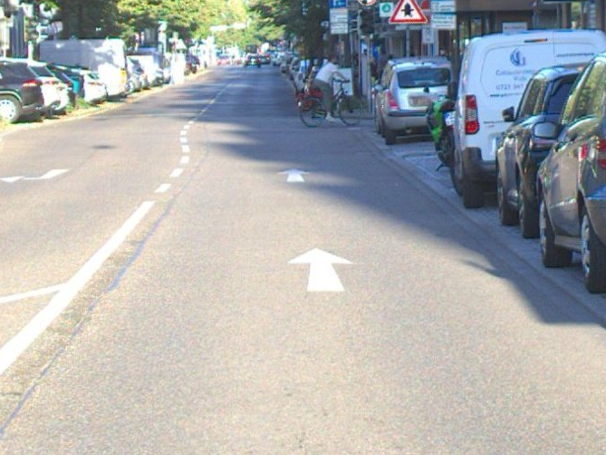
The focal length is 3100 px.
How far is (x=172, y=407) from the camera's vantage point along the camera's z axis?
14084mm

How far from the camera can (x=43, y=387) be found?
14814 millimetres

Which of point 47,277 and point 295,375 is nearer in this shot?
point 295,375

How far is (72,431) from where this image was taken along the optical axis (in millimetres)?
13136

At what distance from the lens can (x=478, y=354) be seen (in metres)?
16.7

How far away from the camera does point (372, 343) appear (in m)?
17.3

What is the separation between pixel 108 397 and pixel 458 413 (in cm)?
166

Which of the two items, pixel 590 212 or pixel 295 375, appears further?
pixel 590 212

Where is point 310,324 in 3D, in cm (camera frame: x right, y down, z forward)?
(4, 57, 1856)

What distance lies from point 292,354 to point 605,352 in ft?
5.70

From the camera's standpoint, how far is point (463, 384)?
49.7ft

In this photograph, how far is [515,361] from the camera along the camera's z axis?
16502mm

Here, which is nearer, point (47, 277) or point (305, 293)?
point (305, 293)

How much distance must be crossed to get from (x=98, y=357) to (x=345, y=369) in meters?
1.44

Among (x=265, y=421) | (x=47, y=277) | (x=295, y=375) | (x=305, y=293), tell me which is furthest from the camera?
(x=47, y=277)

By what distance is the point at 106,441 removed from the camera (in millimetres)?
12747

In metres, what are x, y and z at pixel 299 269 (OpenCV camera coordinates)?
(-0.03, 0.32, 23.65)

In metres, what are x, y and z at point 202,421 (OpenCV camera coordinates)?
(-0.44, 0.84, 13.50)

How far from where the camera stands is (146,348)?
55.6ft

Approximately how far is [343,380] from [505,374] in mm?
888

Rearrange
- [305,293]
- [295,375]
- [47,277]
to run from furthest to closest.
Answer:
1. [47,277]
2. [305,293]
3. [295,375]

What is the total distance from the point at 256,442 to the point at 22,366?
3138mm

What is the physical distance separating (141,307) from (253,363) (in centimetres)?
378
